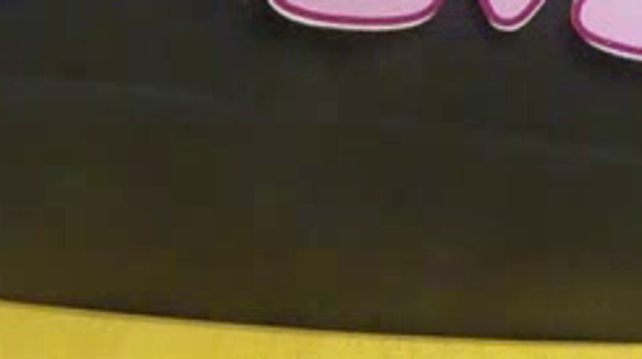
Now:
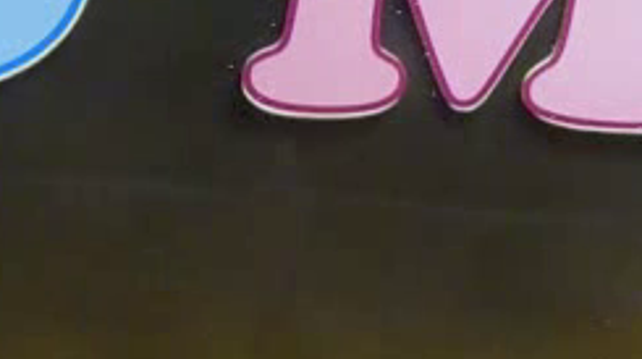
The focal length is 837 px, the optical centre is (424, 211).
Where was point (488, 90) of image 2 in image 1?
[534, 9]
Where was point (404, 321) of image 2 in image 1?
[433, 254]
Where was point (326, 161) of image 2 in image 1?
[355, 78]
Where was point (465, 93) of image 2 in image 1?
[508, 10]
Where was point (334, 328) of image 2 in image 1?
[357, 258]
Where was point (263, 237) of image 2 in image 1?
[286, 156]
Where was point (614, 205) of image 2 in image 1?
out of view
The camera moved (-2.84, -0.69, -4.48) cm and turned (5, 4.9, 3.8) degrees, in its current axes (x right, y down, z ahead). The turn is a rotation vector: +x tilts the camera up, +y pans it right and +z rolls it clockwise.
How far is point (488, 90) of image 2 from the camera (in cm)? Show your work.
In image 1: (534, 9)
Lens distortion: too large to triangulate
Depth by eye ≈ 60.8 cm
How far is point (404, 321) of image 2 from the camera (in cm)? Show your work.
In image 1: (433, 254)
Lens distortion: too large to triangulate
Depth by eye ≈ 70.0 cm
